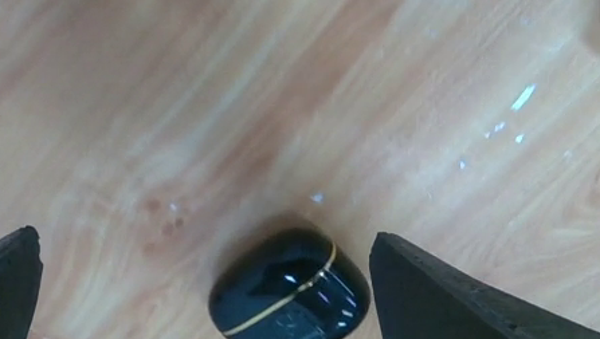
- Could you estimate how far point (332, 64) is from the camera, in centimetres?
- approximately 18.2 centimetres
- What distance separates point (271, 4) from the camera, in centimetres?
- approximately 17.4 centimetres
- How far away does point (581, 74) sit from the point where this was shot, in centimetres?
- approximately 18.3 centimetres
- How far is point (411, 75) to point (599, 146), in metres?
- approximately 0.062 metres
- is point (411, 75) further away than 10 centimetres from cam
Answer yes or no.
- yes
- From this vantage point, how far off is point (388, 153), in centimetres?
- approximately 19.5 centimetres
